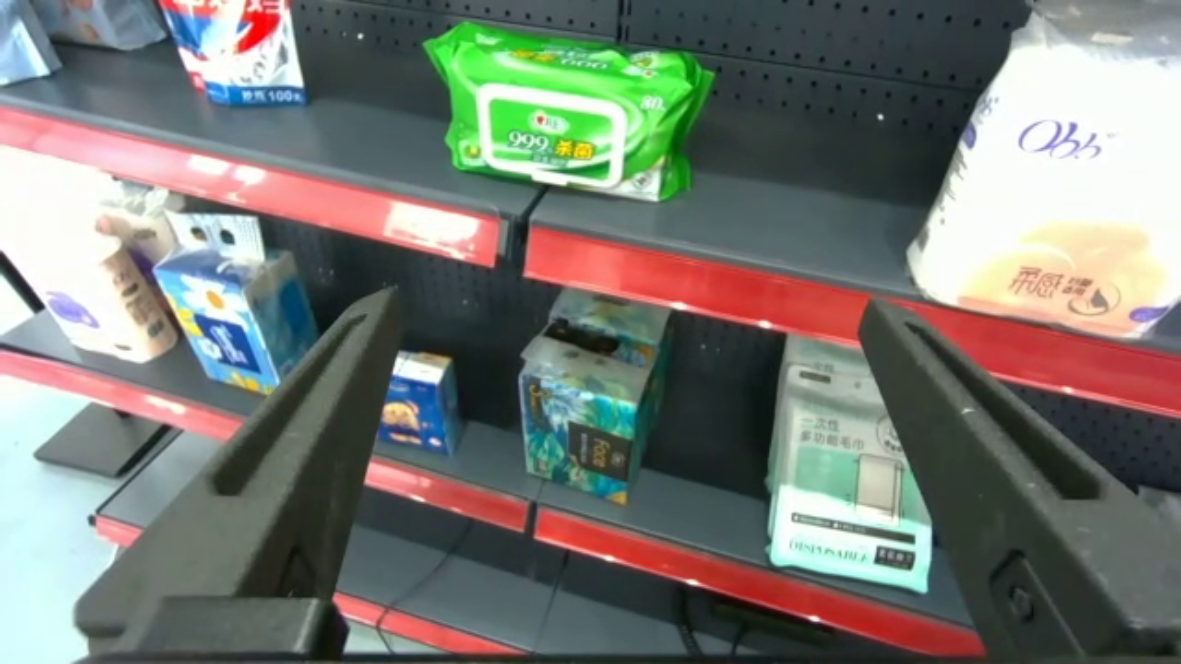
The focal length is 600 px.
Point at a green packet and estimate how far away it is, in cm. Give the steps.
Location: (576, 111)
Endpoints: (451, 96), (688, 130)
Span in pixels = √((688 − 451)² + (130 − 96)²) = 239 px
True span ≈ 18.1 cm
Distance from the camera = focal length × true span / span in pixels = 600 × 18.1 / 239 = 45.4 cm
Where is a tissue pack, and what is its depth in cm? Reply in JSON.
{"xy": [419, 412], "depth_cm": 69.1}
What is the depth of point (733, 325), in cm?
81.0
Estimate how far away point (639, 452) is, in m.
0.695
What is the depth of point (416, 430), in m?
0.712
